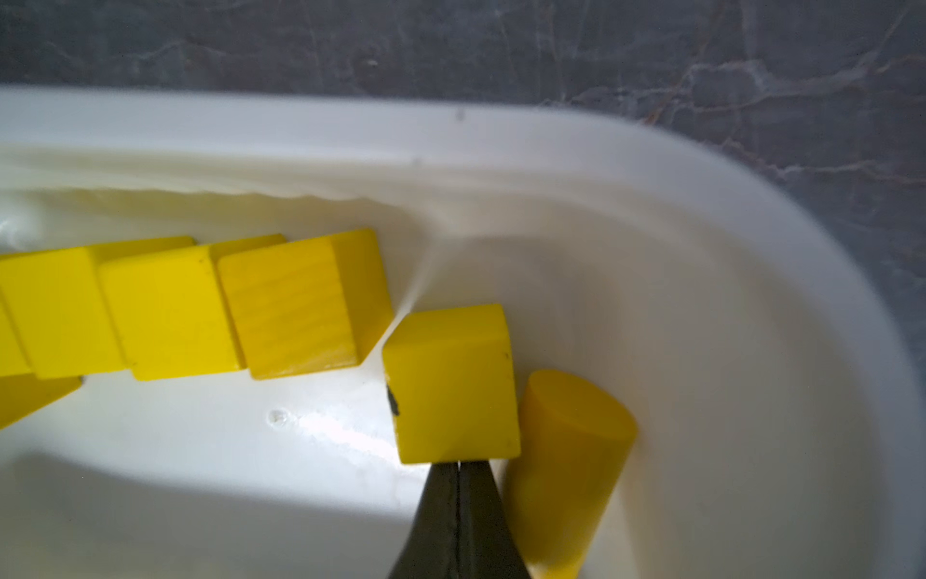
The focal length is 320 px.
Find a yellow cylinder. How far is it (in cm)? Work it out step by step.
Position in the image: (577, 425)
Edge pixels: (511, 460), (608, 498)
Apparent size = sqrt((608 - 511)^2 + (498 - 460)^2) = 104 px
Actual size: about 2.8 cm
Depth = focal length * actual size / apparent size = 320 * 2.8 / 104 = 8.6 cm
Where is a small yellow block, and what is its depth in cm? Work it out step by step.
Position in the image: (162, 288)
Edge pixels: (190, 247), (208, 373)
Apparent size = sqrt((208 - 190)^2 + (373 - 247)^2) = 127 px
Actual size: about 2.9 cm
Depth = focal length * actual size / apparent size = 320 * 2.9 / 127 = 7.3 cm
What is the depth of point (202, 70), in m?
0.099
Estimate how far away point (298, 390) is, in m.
0.115
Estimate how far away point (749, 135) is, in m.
0.091
